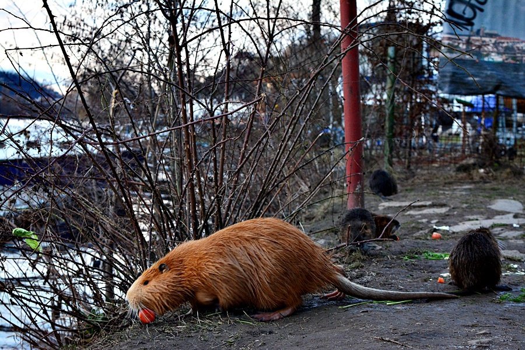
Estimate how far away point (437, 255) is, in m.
5.512
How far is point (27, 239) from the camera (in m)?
3.463
